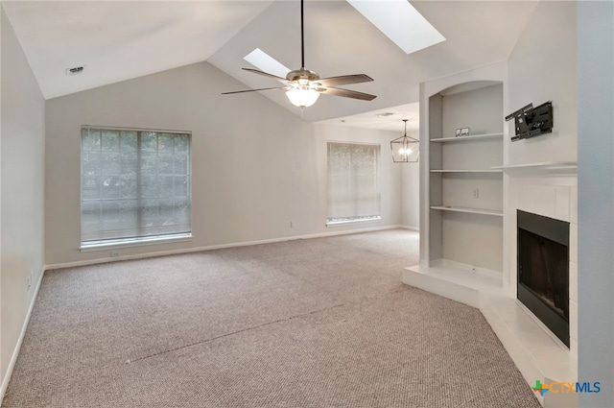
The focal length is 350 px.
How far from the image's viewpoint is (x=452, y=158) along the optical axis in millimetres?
4395

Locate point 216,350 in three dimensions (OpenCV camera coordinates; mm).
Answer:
(-682, 1104, 2617)

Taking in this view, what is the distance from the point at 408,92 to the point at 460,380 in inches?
147

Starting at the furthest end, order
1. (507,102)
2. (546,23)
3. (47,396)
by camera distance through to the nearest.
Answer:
(507,102) → (546,23) → (47,396)

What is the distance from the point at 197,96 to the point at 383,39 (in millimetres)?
3512

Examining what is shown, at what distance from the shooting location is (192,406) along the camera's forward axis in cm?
197

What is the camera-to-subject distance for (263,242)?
6.92 metres

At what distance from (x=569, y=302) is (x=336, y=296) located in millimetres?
2134

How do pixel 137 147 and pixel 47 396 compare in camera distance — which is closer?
pixel 47 396

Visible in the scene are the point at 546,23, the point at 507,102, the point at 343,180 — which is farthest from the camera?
the point at 343,180

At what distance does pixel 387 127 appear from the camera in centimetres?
797

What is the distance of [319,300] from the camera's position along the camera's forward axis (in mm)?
3674

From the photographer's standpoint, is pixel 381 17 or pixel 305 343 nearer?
pixel 305 343

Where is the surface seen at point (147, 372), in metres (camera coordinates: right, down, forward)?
(-1.07, 1.12, 2.33)

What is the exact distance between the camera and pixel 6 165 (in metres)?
2.34

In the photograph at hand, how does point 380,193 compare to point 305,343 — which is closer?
point 305,343

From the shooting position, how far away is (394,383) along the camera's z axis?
7.16ft

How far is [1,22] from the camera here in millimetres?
2211

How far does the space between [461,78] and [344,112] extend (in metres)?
2.57

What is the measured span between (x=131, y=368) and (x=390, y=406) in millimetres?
1718

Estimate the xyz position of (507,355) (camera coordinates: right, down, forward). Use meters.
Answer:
(1.45, 1.10, 2.52)

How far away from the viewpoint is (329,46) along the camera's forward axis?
445cm

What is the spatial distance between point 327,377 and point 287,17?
3877mm
